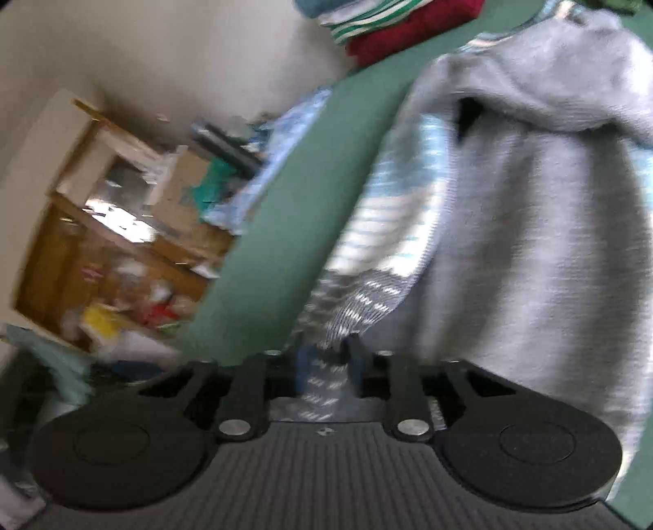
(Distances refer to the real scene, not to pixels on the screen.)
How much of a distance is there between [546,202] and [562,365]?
0.08 m

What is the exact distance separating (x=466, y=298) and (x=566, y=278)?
0.162ft

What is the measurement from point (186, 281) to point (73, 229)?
134.1 cm

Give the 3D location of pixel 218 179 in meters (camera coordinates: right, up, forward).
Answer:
(-0.349, 0.272, 0.904)

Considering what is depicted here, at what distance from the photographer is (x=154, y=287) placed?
2.47m

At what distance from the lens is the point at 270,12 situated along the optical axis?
0.57 m

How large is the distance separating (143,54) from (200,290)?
7.092 feet

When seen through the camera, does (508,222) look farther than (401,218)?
No

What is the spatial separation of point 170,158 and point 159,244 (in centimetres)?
156.9

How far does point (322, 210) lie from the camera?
13.11 inches

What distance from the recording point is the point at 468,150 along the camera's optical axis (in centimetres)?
16.5

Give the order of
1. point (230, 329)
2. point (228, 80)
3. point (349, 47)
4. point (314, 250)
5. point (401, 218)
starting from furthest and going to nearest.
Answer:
point (228, 80) → point (349, 47) → point (230, 329) → point (314, 250) → point (401, 218)

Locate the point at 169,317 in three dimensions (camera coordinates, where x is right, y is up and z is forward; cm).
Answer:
(-138.3, -47.9, 237.5)

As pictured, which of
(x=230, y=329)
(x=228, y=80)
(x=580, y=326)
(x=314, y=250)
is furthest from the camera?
(x=228, y=80)

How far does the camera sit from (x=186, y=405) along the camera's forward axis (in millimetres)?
62

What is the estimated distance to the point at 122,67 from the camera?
3.523 ft

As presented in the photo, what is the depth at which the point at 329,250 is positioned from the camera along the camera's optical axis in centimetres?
28.0

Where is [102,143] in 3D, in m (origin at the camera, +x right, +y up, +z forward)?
(-2.256, 1.208, 2.241)

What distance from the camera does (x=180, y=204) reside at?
128.4 cm

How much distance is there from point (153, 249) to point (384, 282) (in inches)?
116.38

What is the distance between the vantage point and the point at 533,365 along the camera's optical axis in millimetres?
91

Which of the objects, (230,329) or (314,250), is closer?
(314,250)

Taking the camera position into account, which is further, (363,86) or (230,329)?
(363,86)
